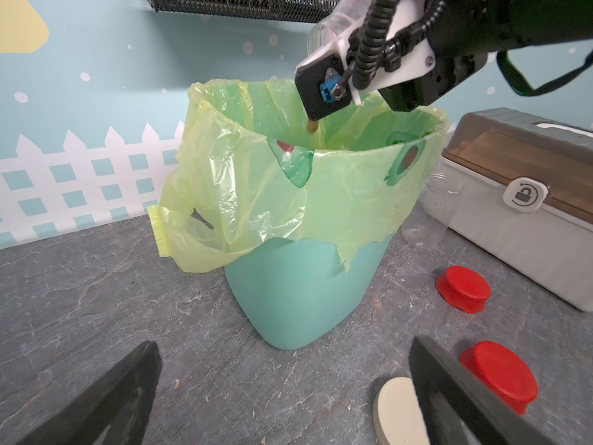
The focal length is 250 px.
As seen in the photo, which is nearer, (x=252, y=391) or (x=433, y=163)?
(x=433, y=163)

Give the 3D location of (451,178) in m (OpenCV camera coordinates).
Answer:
(0.307, -0.083, 0.514)

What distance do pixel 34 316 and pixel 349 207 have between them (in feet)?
1.388

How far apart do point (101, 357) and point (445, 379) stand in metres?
0.363

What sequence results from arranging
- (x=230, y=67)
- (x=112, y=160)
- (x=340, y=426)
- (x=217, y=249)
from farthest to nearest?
(x=230, y=67)
(x=112, y=160)
(x=340, y=426)
(x=217, y=249)

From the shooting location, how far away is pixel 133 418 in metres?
0.081

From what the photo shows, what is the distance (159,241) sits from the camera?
21.5 centimetres

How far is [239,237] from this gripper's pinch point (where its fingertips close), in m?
0.090

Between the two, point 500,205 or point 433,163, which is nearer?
point 433,163

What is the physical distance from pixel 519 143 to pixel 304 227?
1.560ft

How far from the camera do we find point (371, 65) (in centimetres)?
13.7

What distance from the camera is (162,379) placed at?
0.279m

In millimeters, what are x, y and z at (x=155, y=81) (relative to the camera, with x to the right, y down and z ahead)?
(-255, -237, 425)

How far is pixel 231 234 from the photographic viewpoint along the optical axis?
0.177 metres

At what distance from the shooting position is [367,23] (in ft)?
0.400

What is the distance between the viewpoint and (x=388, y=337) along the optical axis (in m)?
0.356

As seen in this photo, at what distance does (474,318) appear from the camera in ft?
1.307

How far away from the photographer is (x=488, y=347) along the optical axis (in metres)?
0.330

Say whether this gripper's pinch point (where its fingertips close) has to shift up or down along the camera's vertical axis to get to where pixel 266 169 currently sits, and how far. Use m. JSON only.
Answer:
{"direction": "up", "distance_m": 0.080}

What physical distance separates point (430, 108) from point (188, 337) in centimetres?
37.9

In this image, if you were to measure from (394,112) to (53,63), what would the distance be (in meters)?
0.489

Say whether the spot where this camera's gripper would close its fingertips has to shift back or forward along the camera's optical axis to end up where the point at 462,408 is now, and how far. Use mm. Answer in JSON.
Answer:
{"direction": "back", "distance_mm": 25}

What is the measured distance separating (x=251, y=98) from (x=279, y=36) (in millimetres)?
317

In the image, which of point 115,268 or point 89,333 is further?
point 115,268

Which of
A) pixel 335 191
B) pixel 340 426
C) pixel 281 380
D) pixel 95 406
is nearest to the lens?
pixel 95 406

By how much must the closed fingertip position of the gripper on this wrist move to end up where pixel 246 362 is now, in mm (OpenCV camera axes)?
(-56, 112, 209)

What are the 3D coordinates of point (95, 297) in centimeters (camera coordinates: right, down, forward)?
(-28.9, 10.0, 34.1)
